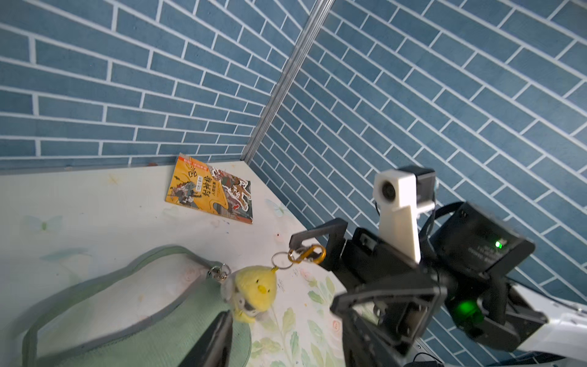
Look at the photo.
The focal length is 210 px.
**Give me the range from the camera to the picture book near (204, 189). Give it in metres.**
0.565 m.

